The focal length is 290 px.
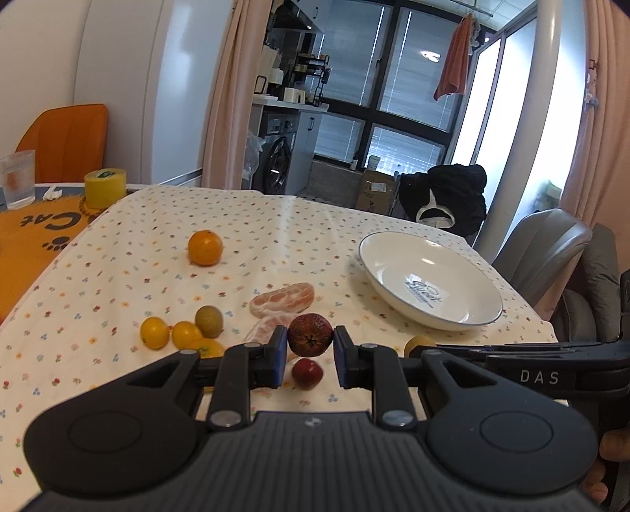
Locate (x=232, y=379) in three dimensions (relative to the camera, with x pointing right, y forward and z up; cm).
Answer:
(-2.3, 7.7, -3.3)

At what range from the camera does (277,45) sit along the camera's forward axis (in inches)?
86.91

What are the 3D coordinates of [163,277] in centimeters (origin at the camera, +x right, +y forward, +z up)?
(-15.7, 28.2, -1.5)

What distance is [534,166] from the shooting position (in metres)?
1.001

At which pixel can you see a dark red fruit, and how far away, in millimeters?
(310,335), 139 millimeters

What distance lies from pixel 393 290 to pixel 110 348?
1.018 ft

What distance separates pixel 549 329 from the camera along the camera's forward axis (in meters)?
0.343

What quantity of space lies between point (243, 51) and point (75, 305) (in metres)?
1.200

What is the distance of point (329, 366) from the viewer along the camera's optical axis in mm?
238

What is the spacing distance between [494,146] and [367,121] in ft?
4.683

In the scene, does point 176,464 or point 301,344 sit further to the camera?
point 301,344

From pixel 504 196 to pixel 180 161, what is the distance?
1.426 m

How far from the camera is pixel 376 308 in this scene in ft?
1.063

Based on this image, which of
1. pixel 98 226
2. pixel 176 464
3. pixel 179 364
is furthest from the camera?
pixel 98 226

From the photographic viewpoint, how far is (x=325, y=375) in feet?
0.752

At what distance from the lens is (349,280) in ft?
1.174

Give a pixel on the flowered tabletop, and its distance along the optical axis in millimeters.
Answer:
(118,252), 278 millimeters

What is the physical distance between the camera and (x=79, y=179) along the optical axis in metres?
0.732

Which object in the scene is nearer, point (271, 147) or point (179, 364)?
point (179, 364)
